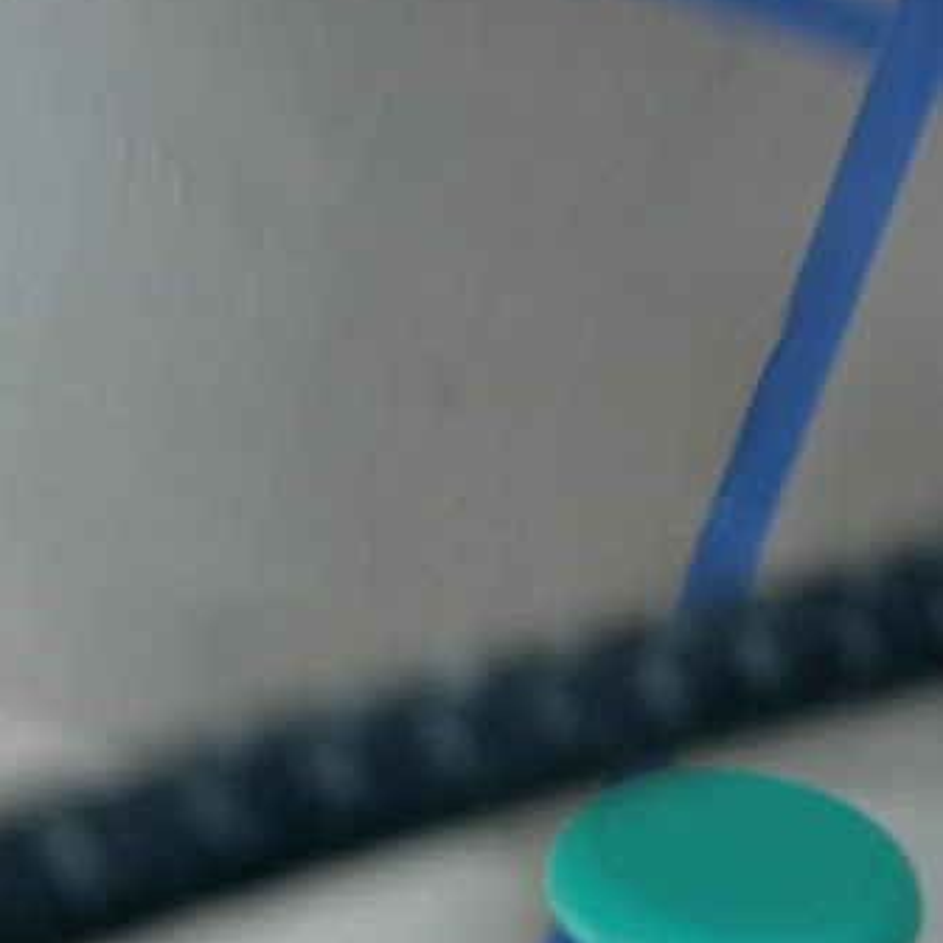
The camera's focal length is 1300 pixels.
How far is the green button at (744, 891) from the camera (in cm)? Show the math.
Physical size ≈ 4.2 cm
Endpoints: (548, 891), (919, 891)
Size in the image = 919 - 548 = 371 px
Depth = focal length · physical size / size in the image = 1300 · 4.2 / 371 = 14.7 cm
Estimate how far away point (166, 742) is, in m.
0.225
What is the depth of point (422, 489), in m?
0.217
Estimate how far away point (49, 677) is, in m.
0.223
